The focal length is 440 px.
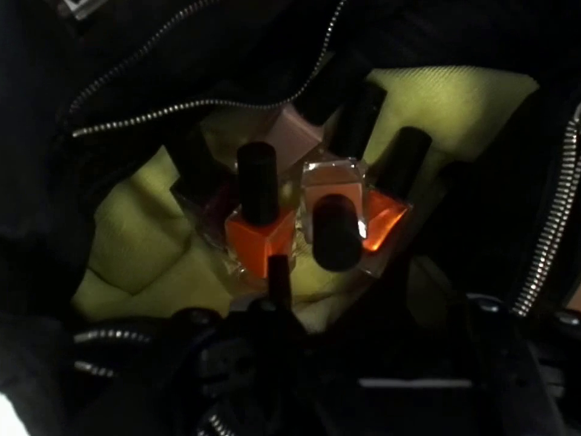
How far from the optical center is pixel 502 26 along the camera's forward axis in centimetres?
21.4

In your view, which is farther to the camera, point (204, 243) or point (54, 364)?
point (204, 243)

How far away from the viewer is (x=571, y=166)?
0.534 feet

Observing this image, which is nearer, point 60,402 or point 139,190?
point 60,402

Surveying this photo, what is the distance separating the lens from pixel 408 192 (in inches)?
9.77

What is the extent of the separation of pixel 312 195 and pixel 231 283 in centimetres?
8.1

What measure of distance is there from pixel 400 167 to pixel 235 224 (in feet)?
0.320

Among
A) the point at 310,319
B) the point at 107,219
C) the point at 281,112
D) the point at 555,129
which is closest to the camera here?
the point at 555,129

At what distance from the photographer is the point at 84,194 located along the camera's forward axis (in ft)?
0.559

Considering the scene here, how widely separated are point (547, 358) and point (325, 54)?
15.1 cm

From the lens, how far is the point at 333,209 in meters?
0.177

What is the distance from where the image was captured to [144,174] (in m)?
0.225

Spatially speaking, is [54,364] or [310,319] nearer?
[54,364]

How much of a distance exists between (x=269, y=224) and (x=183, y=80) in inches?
2.80

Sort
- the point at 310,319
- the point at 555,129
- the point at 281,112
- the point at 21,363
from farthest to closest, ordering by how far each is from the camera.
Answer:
the point at 310,319, the point at 281,112, the point at 555,129, the point at 21,363

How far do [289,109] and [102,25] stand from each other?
9.0cm

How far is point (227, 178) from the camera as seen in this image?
0.696ft

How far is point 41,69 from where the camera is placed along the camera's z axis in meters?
0.133

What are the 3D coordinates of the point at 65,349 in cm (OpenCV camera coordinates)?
(-6.4, 3.8, 12.4)

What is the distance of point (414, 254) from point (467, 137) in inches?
2.74

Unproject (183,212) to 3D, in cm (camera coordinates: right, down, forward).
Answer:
(-5.8, -0.3, 23.8)

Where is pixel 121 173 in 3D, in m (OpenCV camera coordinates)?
(-0.073, -0.019, 0.190)

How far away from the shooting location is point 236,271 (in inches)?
9.43
